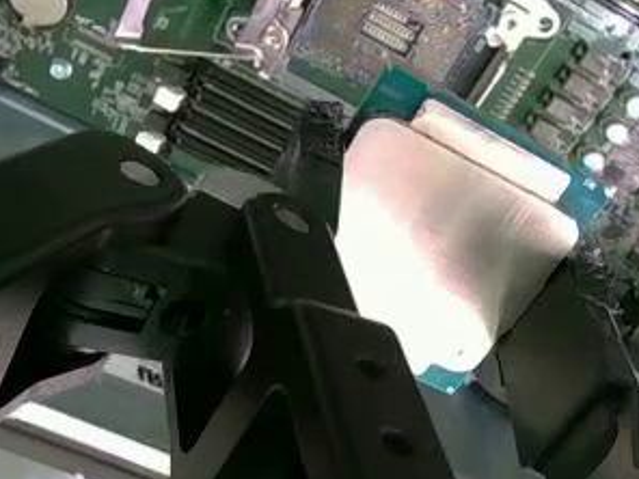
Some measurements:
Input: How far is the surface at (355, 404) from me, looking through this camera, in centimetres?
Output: Depth: 7.8 cm.
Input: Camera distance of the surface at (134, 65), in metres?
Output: Looks like 0.325 m.
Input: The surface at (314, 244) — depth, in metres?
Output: The surface at (314, 244) sits about 0.106 m away.
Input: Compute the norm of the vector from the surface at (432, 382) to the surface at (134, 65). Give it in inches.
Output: ~8.1 in
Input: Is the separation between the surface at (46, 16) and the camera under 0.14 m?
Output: no
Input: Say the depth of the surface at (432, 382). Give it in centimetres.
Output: It's roughly 16.4 cm from the lens.
